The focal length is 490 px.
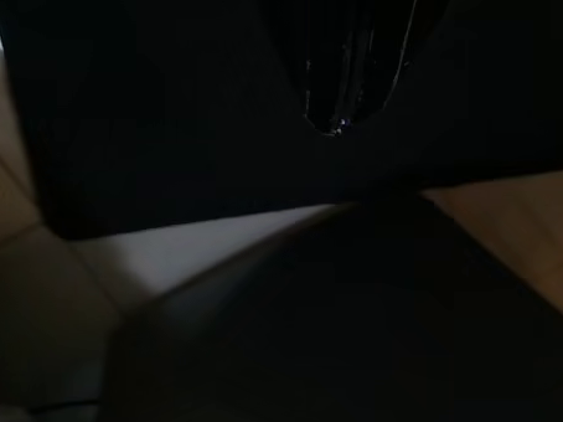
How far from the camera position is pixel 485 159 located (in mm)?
833

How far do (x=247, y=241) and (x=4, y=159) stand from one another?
352mm

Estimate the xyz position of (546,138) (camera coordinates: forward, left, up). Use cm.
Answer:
(84.4, -47.3, 12.9)

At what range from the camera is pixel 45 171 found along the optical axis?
651mm

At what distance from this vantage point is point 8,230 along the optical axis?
685 millimetres

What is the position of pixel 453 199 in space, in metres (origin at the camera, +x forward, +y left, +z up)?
(0.849, -0.303, 0.021)

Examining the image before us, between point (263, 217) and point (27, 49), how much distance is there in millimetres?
387

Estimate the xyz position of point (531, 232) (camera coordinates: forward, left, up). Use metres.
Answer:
(0.907, -0.474, -0.041)

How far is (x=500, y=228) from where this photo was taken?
35.04 inches

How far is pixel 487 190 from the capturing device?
2.812 feet

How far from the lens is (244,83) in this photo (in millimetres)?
648

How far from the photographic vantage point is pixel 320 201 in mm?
771

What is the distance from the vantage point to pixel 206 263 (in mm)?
768

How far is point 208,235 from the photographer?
746 mm
